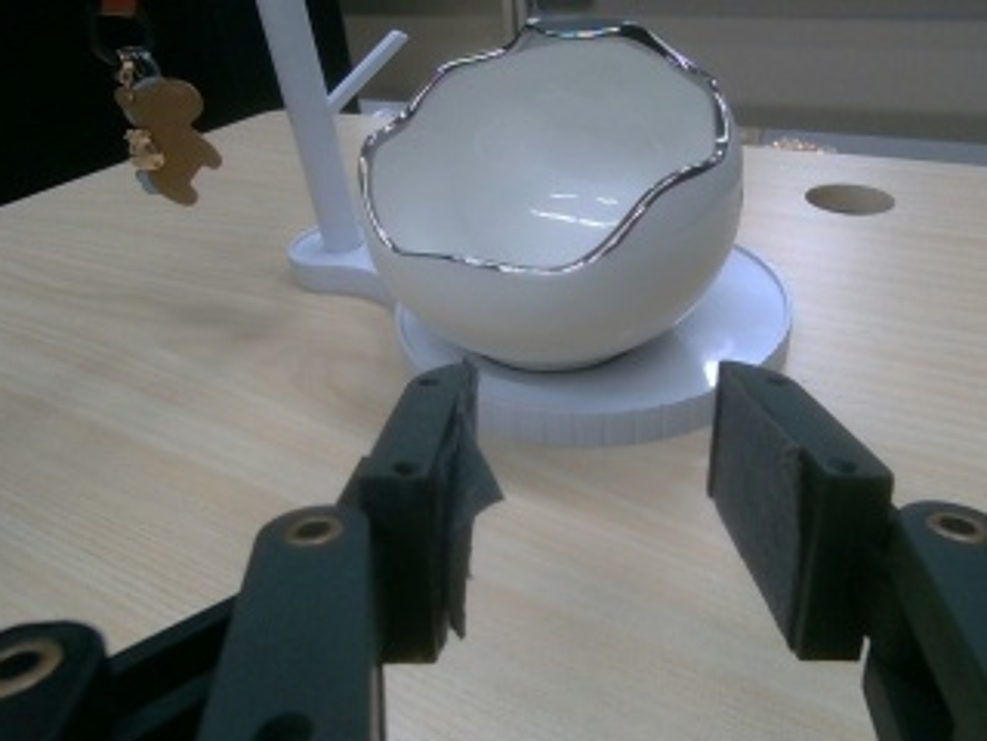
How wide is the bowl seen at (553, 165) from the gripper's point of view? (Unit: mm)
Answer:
121 millimetres
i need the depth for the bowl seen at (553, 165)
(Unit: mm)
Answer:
282 millimetres
